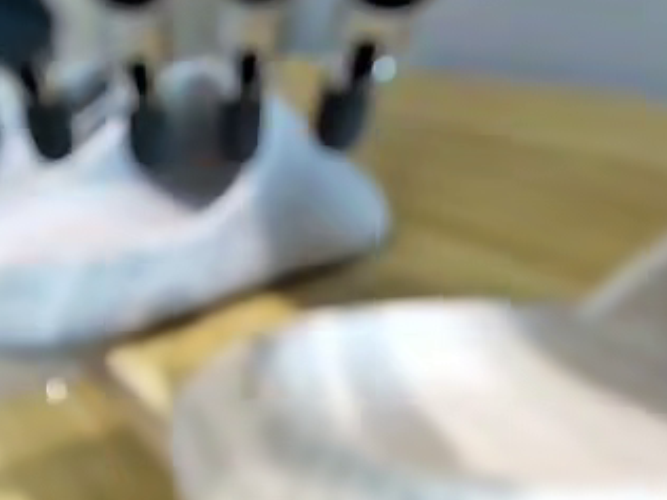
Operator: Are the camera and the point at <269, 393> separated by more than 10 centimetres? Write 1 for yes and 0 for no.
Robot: 1
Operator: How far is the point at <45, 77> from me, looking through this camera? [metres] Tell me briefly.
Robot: Along the camera's viewing axis, the point at <45, 77> is 0.128 metres out.
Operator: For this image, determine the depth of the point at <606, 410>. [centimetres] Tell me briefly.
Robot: Relative to the camera, the point at <606, 410> sits at a depth of 20.0 centimetres.
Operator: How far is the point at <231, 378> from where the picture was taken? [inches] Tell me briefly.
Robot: The z-distance from the camera to the point at <231, 378> is 7.1 inches.
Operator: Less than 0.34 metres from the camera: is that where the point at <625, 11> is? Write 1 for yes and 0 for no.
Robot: 0
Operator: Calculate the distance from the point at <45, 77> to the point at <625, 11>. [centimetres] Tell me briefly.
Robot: The Euclidean distance from the point at <45, 77> to the point at <625, 11> measures 41.7 centimetres.
